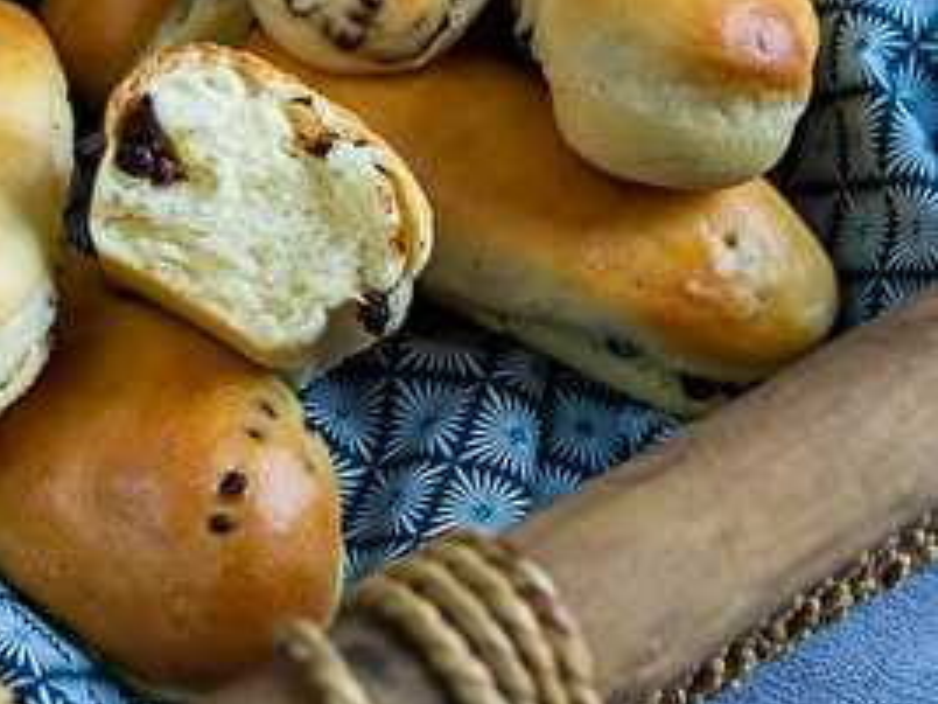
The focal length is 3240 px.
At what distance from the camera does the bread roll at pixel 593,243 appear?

It's about 63.0 cm away.

